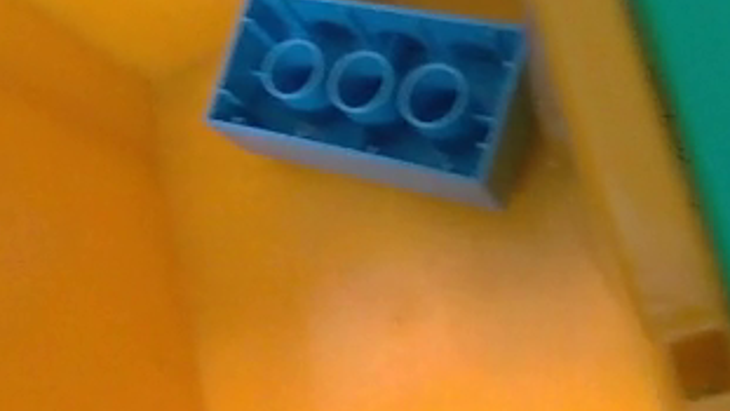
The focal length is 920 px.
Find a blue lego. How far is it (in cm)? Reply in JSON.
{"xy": [386, 95], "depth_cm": 17.9}
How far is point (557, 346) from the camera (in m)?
0.183
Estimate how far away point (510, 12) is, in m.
0.194
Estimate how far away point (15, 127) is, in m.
0.175
